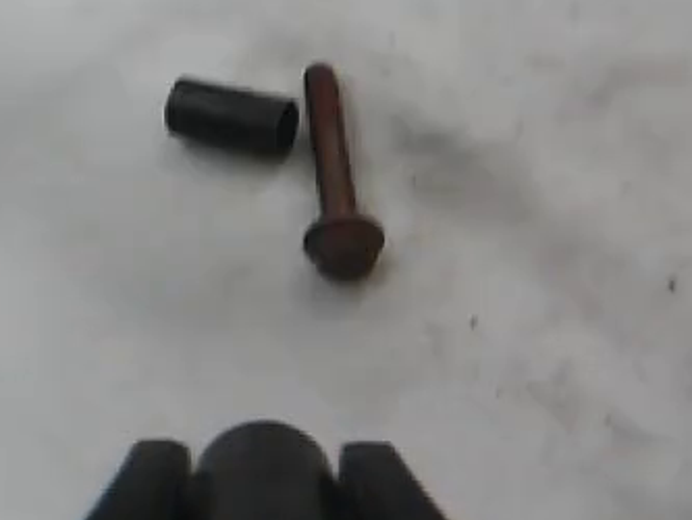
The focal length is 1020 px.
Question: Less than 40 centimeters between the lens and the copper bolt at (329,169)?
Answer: Yes

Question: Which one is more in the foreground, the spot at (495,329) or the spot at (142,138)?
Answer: spot at (495,329)

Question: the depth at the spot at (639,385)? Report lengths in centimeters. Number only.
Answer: 24.1

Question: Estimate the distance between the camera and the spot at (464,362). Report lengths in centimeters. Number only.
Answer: 24.6

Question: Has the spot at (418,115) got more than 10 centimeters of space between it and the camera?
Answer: Yes

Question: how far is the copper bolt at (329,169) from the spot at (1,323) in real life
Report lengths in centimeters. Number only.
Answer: 9.5

